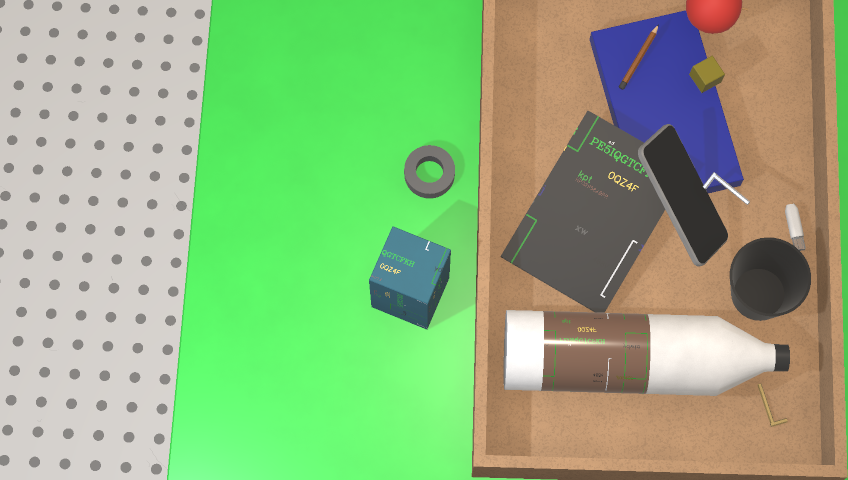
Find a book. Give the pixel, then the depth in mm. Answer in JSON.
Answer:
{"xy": [589, 216], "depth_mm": 2219}

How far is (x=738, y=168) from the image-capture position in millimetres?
2242

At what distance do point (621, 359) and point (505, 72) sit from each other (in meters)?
0.39

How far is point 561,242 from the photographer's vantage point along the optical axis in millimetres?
2217

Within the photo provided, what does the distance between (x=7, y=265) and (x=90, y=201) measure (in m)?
0.16

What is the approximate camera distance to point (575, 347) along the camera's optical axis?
83.54 inches

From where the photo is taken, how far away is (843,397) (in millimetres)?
2124

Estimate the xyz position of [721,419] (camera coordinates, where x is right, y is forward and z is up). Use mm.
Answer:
(332, 2190, -200)

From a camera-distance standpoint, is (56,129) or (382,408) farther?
(56,129)

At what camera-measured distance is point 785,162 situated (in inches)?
89.44

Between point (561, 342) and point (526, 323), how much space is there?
0.04 m

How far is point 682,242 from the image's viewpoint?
218.4 cm

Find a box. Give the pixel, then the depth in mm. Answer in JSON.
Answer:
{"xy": [666, 92], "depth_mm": 2266}

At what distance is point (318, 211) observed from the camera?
2257 millimetres

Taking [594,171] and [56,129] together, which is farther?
[56,129]

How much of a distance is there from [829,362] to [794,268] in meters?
0.11

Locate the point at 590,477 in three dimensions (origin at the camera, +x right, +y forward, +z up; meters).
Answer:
(0.182, 2.152, -0.260)

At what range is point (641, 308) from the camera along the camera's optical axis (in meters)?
2.22
